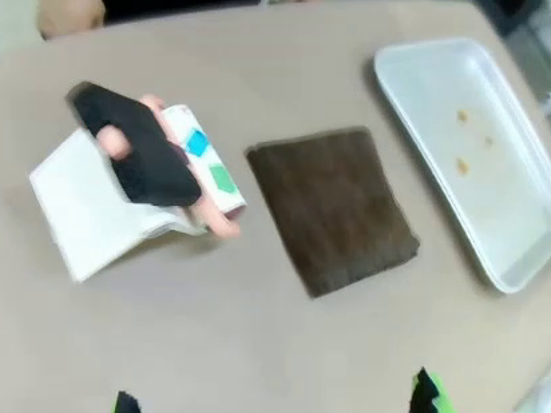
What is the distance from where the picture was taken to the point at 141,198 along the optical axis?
27.0cm

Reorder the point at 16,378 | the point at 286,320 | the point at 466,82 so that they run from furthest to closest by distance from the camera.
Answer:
the point at 466,82, the point at 286,320, the point at 16,378

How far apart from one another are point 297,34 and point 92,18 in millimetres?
255

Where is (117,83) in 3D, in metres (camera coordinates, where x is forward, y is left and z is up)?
(0.455, 0.155, 0.126)

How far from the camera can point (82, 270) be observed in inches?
14.36

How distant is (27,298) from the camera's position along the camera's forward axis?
346 mm

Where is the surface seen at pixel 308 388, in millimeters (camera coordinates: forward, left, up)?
(427, -32, -169)

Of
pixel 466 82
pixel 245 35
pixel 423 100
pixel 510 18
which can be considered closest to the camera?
pixel 245 35

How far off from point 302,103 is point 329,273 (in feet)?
0.671

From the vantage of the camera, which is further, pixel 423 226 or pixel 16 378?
pixel 423 226

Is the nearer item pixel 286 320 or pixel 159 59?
pixel 286 320

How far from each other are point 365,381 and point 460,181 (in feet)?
1.065

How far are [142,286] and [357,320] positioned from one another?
221 millimetres

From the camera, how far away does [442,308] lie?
1.773ft

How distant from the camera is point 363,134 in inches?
22.43

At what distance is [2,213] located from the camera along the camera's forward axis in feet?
1.183

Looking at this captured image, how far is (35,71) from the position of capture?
1.379ft

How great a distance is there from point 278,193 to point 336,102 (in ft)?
0.550

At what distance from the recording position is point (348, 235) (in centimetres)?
49.9

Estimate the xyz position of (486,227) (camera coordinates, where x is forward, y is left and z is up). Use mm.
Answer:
(631, -294, -23)

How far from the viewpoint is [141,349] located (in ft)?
1.225

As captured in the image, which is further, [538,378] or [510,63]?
[510,63]

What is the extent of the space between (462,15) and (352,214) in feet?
1.913
